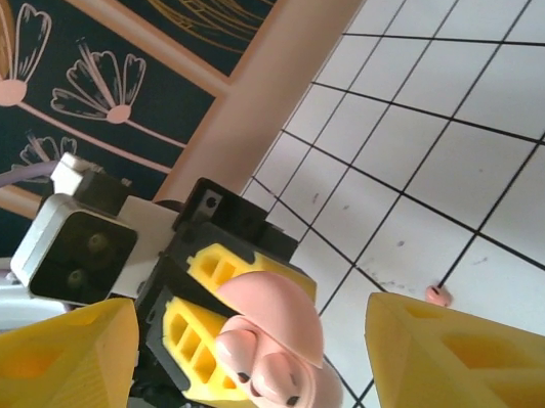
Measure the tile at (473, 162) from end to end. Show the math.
Real size ≈ 9.5 cm
Edge pixels: (441, 211), (493, 133)
Apparent size = √((493 - 441)² + (211 - 133)²) = 94 px
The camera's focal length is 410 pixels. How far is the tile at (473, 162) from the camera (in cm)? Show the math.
Depth = focal length × real size / apparent size = 410 × 9.5 / 94 = 41.4 cm
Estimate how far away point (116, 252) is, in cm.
18.9
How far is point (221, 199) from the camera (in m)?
0.226
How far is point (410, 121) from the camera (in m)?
0.502
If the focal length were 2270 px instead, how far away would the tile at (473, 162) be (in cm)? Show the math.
Depth = focal length × real size / apparent size = 2270 × 9.5 / 94 = 229.4 cm
